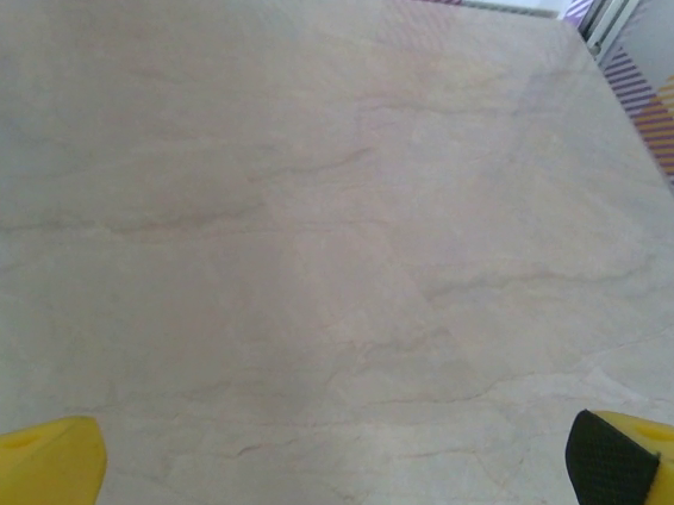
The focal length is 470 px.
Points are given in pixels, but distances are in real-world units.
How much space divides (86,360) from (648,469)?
22.9cm

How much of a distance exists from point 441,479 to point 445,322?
8.5cm

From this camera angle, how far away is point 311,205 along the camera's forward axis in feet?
1.000

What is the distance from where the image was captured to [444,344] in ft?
0.847

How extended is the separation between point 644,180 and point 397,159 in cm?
20.1

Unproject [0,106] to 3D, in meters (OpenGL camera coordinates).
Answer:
(-0.232, 0.101, -0.318)

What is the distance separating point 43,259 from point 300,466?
7.01 inches

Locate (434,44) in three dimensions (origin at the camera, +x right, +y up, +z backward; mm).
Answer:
(92, 198, -449)

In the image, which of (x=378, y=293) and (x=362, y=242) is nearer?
(x=378, y=293)

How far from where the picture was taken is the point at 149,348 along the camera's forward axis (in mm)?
232

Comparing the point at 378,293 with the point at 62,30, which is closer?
the point at 378,293

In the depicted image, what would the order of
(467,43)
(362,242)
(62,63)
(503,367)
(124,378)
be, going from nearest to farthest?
(124,378), (503,367), (362,242), (62,63), (467,43)

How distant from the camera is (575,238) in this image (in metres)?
0.322

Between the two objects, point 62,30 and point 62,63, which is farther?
point 62,30

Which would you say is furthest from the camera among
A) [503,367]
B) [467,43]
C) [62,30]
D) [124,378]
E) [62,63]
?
[467,43]

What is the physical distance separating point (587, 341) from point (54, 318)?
295 millimetres

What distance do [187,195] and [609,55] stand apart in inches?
20.19

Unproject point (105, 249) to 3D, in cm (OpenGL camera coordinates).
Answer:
(-13.2, 0.2, -26.2)

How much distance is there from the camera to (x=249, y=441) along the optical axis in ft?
0.699

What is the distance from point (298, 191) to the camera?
0.311 meters

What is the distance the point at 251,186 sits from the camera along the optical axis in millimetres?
307

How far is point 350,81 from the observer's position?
39.4cm

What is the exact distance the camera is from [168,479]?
0.652ft
